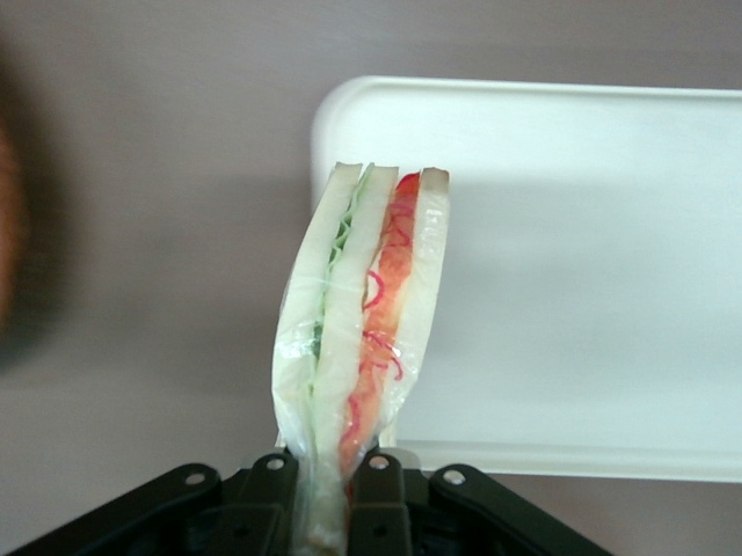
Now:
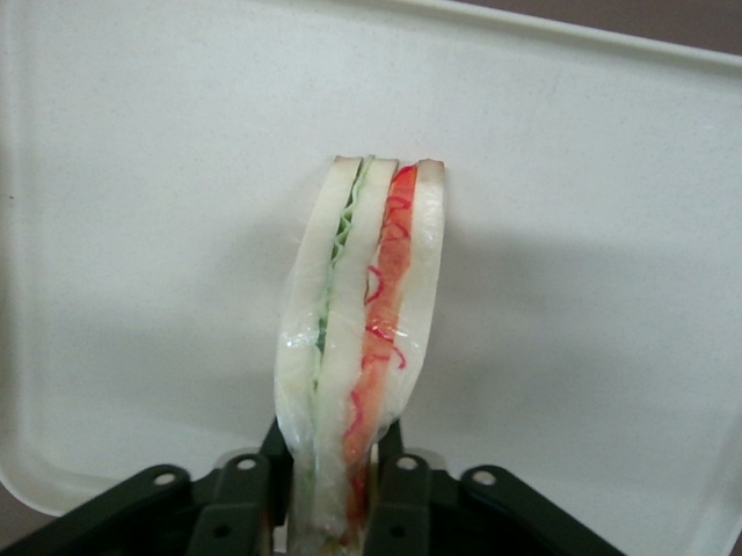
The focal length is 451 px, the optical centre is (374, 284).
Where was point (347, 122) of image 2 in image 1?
[580, 173]
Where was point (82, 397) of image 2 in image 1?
hidden
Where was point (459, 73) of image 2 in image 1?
[662, 129]
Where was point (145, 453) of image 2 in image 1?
[426, 418]
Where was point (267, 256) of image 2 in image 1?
[520, 271]
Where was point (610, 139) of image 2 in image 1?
out of view
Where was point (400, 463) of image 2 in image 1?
on the gripper
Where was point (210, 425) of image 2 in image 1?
[474, 392]
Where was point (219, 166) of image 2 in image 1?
[489, 214]
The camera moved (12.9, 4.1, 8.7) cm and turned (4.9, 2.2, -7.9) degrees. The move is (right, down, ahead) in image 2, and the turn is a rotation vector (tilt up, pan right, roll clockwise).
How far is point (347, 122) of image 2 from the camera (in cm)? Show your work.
Same point in image 1: (580, 173)
Lens distortion: small
Without the rotation = (580, 173) rotated by (-4.9, -2.2, 7.9) degrees = (567, 242)
Disparity in x = 567 - 347 = 220 px
Pixels from centre = 567 - 374 = 193 px
Depth = (focal length * move right - pixels from centre * move ahead) / disparity = (451 * 12.9 - 193 * 8.7) / 220 = (5817.9 - 1679.1) / 220 = 4138.8 / 220 = 18.8 cm
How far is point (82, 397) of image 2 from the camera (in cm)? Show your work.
Same point in image 1: hidden, so can't triangulate
Depth ~ 22.5 cm
